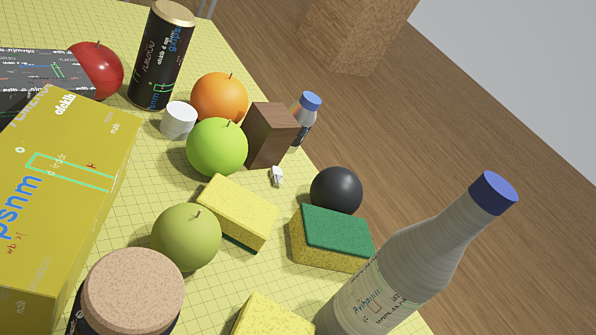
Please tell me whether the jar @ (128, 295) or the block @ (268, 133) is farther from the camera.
That's the block.
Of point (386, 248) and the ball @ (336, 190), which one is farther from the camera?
The farther one is the ball @ (336, 190).
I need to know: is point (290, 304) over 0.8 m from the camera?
no
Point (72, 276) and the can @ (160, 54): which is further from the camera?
The can @ (160, 54), I'd say.
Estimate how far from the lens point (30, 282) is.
Around 0.238 m.
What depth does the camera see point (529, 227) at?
Point (529, 227) sits about 2.520 m away.
